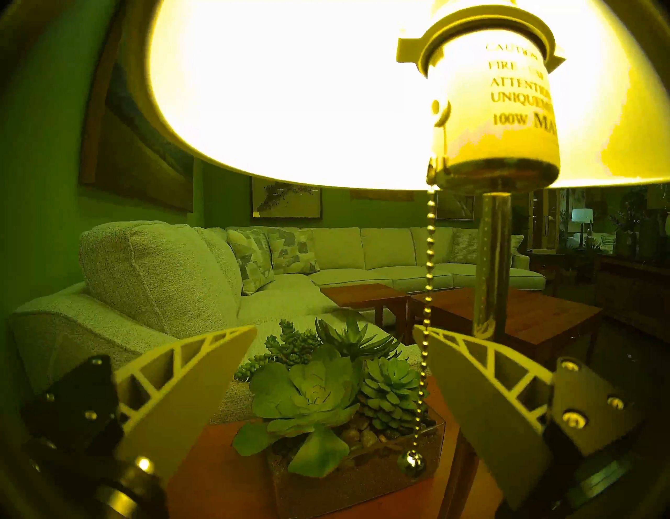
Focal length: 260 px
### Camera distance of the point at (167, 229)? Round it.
22 in

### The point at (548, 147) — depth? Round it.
3 in

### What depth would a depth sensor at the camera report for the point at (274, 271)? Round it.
86 in

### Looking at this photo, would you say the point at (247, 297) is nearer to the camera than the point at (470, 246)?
Yes

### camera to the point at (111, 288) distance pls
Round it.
16 in

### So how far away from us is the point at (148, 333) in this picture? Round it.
16 in

